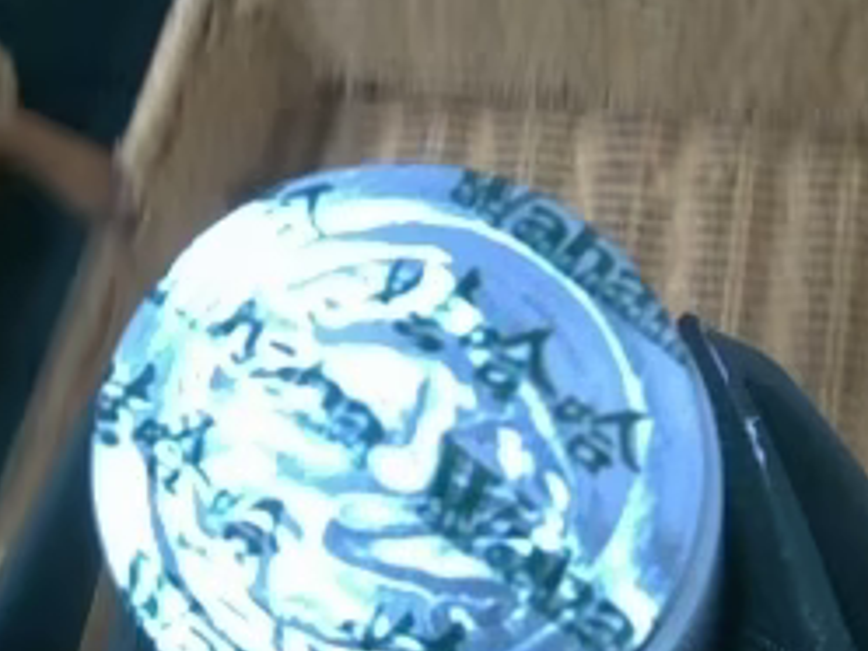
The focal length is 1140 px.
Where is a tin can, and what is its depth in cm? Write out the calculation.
Pixel: (411, 477)
Edges: (94, 471), (717, 530)
Size in the image = √((717 − 94)² + (530 − 471)²) = 626 px
Actual size ≈ 4.9 cm
Depth = focal length × actual size / size in the image = 1140 × 4.9 / 626 = 8.9 cm
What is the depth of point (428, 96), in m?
0.356
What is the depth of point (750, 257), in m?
0.316
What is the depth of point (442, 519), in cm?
8.4
